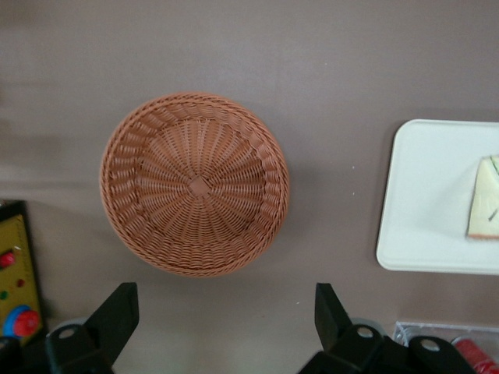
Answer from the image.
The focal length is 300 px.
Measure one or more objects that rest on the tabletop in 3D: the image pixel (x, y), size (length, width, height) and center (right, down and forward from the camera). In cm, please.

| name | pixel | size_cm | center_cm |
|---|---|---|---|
| brown wicker basket | [193, 184] | [28.1, 28.0, 5.7] | [-8.5, 0.0, 49.4] |

